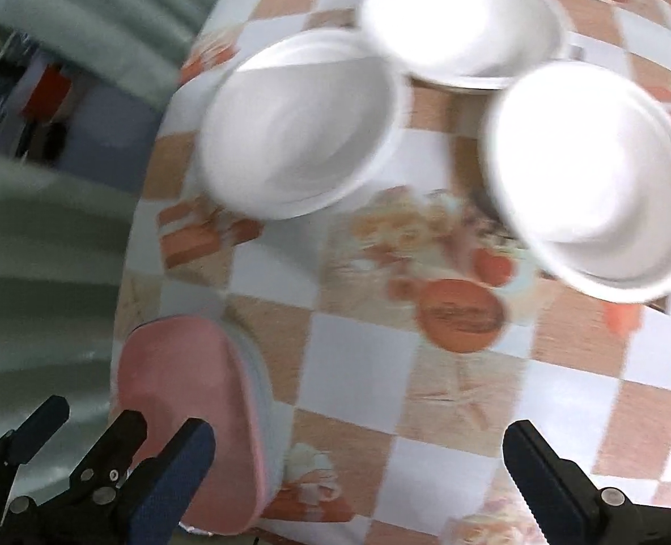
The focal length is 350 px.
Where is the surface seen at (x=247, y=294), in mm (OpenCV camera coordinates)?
(-63, 15, 244)

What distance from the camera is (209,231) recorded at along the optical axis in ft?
0.845

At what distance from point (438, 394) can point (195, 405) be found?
0.570 feet

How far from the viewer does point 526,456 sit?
0.079 meters

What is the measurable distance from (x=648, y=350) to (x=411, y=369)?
0.171 metres

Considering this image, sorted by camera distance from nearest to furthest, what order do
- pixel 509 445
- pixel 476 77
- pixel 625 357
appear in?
1. pixel 509 445
2. pixel 625 357
3. pixel 476 77

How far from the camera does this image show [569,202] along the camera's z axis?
185 mm

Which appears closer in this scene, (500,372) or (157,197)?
(500,372)

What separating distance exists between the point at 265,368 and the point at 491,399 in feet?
0.508

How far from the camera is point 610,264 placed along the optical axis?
173 mm

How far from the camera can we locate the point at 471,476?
0.188 meters

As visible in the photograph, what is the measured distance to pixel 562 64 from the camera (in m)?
0.160

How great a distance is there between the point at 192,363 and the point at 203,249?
8.7cm

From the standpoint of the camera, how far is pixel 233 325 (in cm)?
24.6

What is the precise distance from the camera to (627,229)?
0.170 metres

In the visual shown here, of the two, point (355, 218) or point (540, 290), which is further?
point (355, 218)

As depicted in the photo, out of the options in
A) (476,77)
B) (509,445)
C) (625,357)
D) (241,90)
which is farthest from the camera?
(241,90)

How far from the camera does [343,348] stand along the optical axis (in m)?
0.221

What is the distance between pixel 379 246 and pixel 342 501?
0.601ft

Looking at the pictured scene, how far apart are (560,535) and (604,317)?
0.560 feet

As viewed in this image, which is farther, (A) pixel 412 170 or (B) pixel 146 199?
(B) pixel 146 199

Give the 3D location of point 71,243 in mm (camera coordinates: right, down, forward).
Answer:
(-493, -71, 509)

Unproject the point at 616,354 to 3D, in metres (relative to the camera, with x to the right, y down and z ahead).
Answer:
(0.183, 0.047, 0.166)
